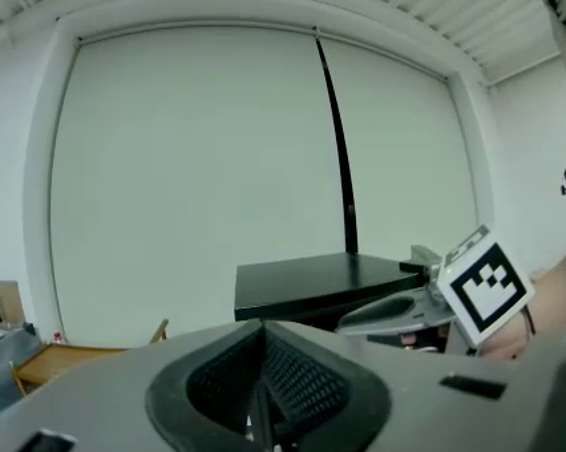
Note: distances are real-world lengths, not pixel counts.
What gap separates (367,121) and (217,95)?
1023 mm

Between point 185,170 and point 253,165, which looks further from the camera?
point 253,165

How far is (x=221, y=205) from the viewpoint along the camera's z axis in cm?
98.9

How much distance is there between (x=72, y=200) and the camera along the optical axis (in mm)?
716

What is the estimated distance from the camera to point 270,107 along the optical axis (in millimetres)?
1093

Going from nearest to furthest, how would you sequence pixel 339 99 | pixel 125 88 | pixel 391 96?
pixel 125 88 → pixel 339 99 → pixel 391 96

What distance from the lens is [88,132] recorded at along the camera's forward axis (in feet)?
2.434

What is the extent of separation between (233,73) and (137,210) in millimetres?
975

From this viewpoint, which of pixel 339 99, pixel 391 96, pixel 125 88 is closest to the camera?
pixel 125 88

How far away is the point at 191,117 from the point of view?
0.942m

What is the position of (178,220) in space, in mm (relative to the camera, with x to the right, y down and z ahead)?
(-514, -28, 915)

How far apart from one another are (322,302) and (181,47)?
5.097 ft

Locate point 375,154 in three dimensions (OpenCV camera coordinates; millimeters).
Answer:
(644, -485, 1305)

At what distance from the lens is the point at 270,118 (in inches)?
42.92

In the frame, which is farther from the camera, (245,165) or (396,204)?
(396,204)

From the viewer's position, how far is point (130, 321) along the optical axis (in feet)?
2.657

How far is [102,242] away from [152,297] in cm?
37.6

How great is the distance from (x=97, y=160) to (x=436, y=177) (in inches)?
94.73

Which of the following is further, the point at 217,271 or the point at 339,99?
the point at 339,99

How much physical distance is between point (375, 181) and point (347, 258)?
908 millimetres

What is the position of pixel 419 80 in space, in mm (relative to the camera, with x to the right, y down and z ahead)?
(1402, -1432, 1576)

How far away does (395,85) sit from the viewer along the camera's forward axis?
1.438 meters

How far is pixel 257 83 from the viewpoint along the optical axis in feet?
3.514
